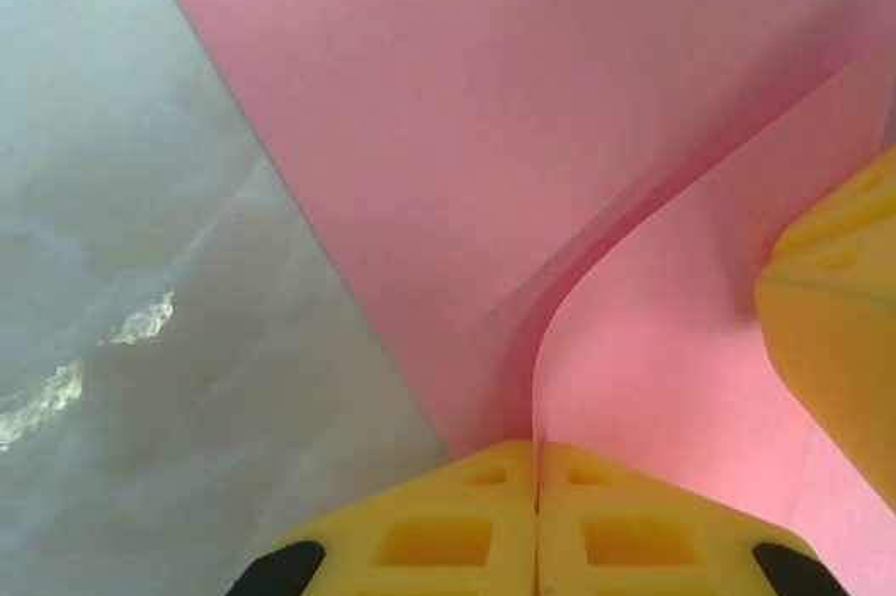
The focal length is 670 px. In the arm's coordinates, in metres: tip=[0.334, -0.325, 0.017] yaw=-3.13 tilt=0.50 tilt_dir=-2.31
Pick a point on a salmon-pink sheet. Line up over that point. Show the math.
Salmon-pink sheet: pixel (550, 61)
Going straight down, the gripper lands at: (536, 470)
Error right in the image: about 0.002 m
Error up in the image: about 0.057 m
Image right, in the arm's axes = (cos(yaw), sin(yaw)) = (cos(-3.13), sin(-3.13)) = (-1.000, -0.012)
Image up, in the arm's axes = (-sin(yaw), cos(yaw)) = (0.012, -1.000)
Move = error right * image right + error up * image up = 0.002 * (-1.000, -0.012) + 0.057 * (0.012, -1.000) = (-0.001, -0.057) m
Goal = tip + move = (0.334, -0.325) + (-0.001, -0.057) = (0.333, -0.382) m
Distance to move = sqrt((-0.001)^2 + (-0.057)^2) = 0.057 m
Already lined up (within 0.02 m)? 0.057 >= 0.02, so no
